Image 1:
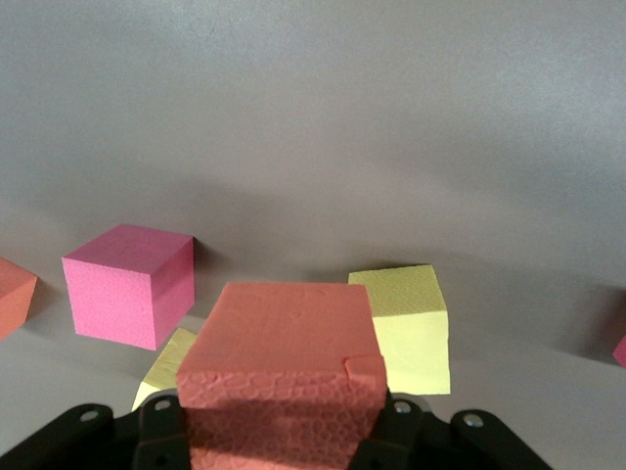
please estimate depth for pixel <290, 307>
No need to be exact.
14 centimetres
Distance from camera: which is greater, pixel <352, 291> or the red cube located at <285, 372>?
Pixel <352, 291>
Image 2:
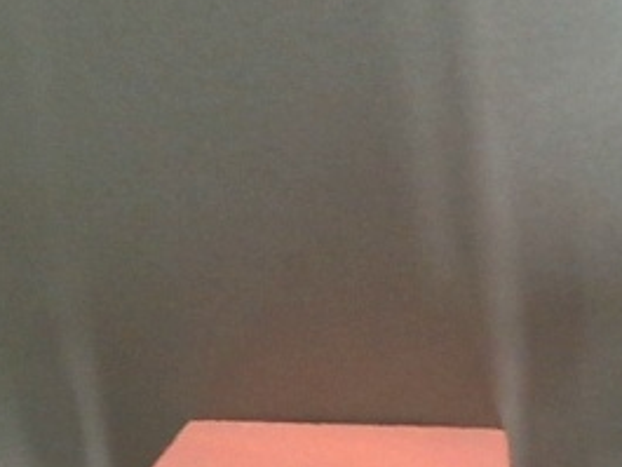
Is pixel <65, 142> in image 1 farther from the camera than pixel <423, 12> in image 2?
Yes
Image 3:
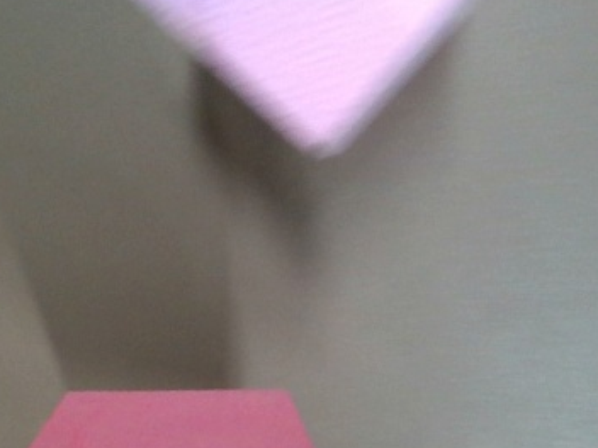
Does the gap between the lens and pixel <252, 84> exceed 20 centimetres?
No
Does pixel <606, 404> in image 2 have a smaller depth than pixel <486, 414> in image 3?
Yes
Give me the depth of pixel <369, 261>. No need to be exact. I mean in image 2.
16 centimetres
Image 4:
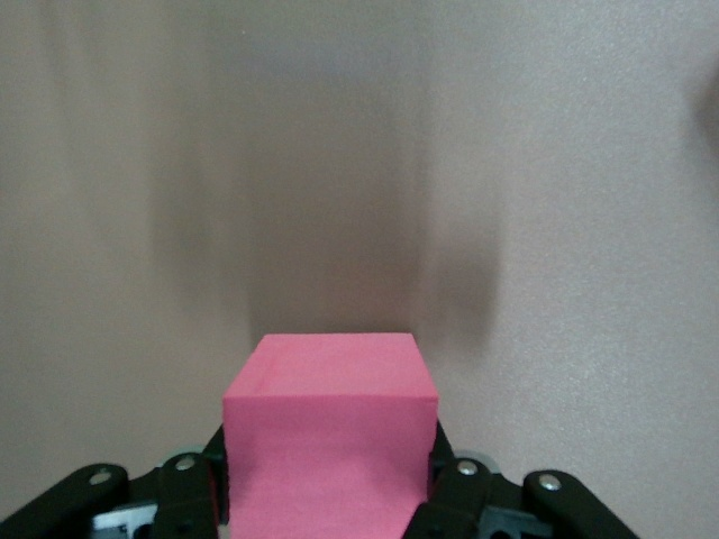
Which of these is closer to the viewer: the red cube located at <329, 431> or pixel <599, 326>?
The red cube located at <329, 431>
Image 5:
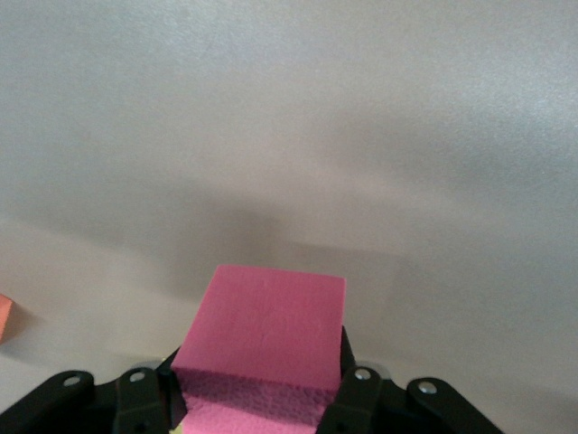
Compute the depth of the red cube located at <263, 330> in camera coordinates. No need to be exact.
13 centimetres
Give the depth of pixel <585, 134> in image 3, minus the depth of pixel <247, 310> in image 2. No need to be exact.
5 centimetres
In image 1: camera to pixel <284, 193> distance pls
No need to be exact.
26 centimetres
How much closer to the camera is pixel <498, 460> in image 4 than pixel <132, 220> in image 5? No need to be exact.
5 centimetres
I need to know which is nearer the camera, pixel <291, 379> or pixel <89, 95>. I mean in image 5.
Pixel <291, 379>
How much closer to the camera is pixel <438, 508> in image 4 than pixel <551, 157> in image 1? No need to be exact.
14 centimetres
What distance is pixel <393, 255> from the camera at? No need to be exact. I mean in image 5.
22 centimetres
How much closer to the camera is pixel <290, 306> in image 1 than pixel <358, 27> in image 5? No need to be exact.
3 centimetres
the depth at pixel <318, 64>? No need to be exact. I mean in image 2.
16 centimetres
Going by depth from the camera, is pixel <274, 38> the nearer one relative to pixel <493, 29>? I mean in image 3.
Yes
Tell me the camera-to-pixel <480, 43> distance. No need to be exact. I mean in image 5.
17 centimetres
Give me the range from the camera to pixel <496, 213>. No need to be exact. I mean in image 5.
20 centimetres
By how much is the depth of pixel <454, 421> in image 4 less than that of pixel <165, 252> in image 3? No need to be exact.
5 centimetres
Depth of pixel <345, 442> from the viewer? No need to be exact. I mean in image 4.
12 centimetres
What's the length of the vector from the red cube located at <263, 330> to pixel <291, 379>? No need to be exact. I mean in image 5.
2 centimetres
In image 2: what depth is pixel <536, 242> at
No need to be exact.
15 centimetres
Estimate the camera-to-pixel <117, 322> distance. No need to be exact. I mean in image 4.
21 centimetres
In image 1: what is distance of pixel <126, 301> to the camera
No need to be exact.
24 centimetres
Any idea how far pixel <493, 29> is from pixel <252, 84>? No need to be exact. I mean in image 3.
9 centimetres
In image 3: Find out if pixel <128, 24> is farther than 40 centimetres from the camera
No
